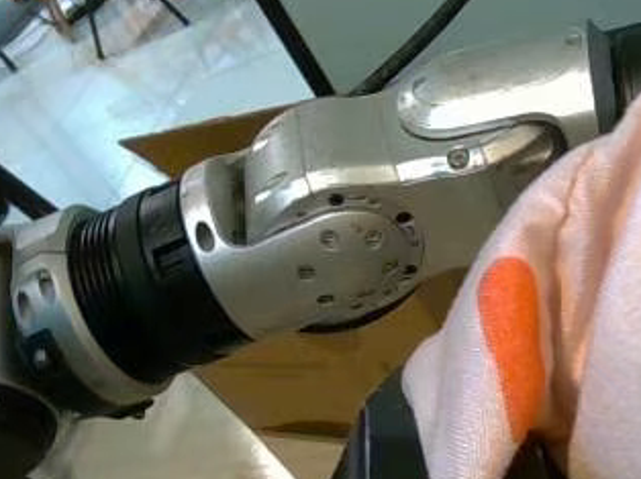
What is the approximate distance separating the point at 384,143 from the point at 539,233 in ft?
0.445

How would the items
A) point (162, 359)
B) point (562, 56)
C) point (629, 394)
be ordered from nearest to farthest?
point (629, 394)
point (562, 56)
point (162, 359)

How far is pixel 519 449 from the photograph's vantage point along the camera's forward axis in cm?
7.6

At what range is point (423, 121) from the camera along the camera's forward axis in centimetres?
21.4

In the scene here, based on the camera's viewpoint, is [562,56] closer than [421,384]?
No

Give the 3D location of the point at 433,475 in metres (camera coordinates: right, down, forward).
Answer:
(0.010, 0.021, 0.074)

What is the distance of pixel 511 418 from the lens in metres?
0.072

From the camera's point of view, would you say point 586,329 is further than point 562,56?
No

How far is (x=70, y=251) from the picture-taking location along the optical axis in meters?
0.244

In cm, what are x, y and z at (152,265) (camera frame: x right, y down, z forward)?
(-4.7, 0.8, 23.5)

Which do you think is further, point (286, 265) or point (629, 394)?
point (286, 265)

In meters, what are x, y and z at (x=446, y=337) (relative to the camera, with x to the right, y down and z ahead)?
(0.013, 0.010, 0.083)

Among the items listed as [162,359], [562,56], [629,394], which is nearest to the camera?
[629,394]

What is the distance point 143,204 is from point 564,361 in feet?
0.605

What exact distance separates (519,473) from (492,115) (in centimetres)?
14.6

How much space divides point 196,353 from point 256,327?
2.2cm

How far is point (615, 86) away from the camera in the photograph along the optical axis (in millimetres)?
206

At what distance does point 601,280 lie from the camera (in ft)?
0.258

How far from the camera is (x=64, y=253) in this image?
0.243 meters

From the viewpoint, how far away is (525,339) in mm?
75

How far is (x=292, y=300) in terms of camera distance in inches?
9.18
